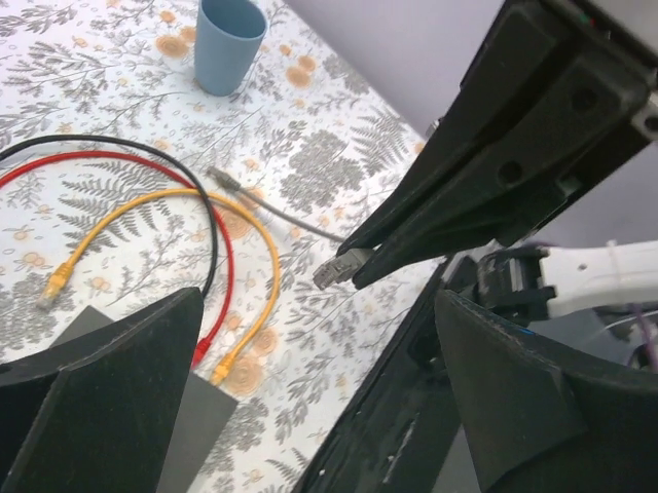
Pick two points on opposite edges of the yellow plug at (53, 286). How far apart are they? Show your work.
Physical size: about 4.3 cm
Edge pixels: (40, 307), (68, 264)
Size in the image = sqrt((68 - 40)^2 + (307 - 264)^2) = 51 px
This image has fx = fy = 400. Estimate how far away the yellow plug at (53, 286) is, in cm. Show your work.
Depth = focal length * physical size / size in the image = 400 * 4.3 / 51 = 33.7 cm
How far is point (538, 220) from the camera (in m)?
0.182
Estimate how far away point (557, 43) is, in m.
0.130
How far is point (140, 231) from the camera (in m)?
0.416
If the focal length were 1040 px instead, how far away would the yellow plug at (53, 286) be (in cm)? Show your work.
Depth = focal length * physical size / size in the image = 1040 * 4.3 / 51 = 87.7 cm
